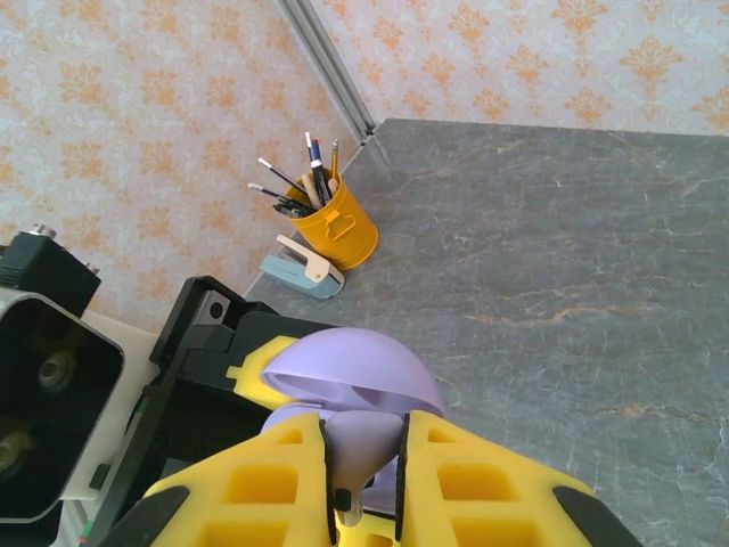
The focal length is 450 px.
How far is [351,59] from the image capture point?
0.77 m

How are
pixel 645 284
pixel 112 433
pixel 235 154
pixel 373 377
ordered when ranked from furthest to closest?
pixel 235 154
pixel 645 284
pixel 112 433
pixel 373 377

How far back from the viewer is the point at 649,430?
0.37 m

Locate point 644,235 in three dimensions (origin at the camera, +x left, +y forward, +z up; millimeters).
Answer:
(-294, 472, 37)

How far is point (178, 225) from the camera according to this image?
0.69m

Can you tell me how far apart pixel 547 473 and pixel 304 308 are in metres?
0.58

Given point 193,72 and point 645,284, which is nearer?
point 645,284

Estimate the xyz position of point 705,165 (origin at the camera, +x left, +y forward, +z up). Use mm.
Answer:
(-372, 487, 115)

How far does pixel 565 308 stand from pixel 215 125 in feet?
1.84

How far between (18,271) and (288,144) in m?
0.66

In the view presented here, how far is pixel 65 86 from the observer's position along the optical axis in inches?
21.25

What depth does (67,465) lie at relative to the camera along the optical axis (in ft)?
0.40

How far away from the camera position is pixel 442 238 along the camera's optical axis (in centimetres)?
59.8

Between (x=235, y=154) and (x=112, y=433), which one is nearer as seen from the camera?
(x=112, y=433)

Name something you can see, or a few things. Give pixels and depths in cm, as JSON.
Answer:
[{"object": "pale teal stapler", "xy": [302, 271], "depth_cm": 63.0}]

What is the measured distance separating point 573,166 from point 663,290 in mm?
207

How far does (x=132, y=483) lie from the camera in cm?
12.3

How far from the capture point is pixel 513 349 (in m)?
0.46
